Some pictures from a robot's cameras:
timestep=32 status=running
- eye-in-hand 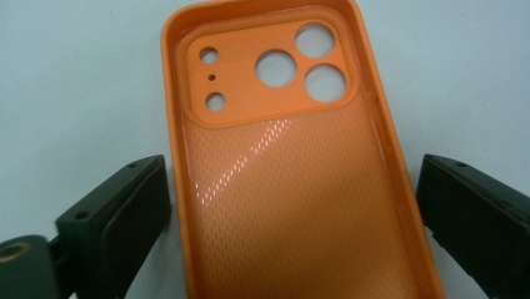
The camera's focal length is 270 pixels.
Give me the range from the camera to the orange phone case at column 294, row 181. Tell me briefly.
3.8 inches from the camera.
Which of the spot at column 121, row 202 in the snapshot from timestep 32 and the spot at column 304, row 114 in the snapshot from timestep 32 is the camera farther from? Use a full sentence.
It's the spot at column 304, row 114 in the snapshot from timestep 32.
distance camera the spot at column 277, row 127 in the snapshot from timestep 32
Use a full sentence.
The camera is 4.0 inches from the spot at column 277, row 127 in the snapshot from timestep 32.
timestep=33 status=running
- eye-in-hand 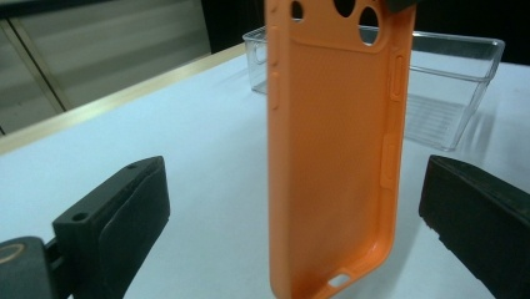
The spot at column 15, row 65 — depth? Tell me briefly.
Its depth is about 43.2 inches.
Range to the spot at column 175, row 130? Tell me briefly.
Somewhere near 12.3 inches.
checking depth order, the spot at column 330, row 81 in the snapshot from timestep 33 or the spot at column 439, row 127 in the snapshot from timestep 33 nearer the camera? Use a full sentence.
The spot at column 330, row 81 in the snapshot from timestep 33 is nearer the lens.
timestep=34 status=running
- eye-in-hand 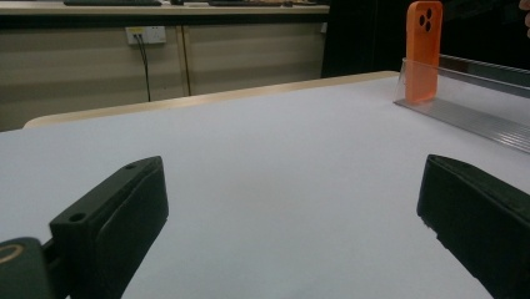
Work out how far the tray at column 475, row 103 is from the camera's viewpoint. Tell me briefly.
Maybe 14.2 inches.
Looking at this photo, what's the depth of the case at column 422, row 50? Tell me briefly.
Looks like 17.0 inches.
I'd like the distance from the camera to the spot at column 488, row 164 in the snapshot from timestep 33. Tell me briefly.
It's about 9.3 inches away.
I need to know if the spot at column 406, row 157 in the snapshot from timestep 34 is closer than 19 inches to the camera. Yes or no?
yes
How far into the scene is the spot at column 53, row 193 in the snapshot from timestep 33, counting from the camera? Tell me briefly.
Approximately 9.7 inches.
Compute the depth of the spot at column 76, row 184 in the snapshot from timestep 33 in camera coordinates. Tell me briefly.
It's roughly 10.0 inches from the lens.
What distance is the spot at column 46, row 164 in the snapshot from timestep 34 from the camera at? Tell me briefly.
Close to 10.8 inches.
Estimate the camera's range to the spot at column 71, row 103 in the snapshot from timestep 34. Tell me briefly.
It's about 50.0 inches away.
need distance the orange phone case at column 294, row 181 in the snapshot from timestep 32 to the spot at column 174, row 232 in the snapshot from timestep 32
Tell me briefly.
It comes to 1.8 inches.
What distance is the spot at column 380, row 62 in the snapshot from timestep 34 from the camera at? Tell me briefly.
Maybe 51.6 inches.
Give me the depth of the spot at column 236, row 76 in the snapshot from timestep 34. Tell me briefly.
Close to 65.2 inches.
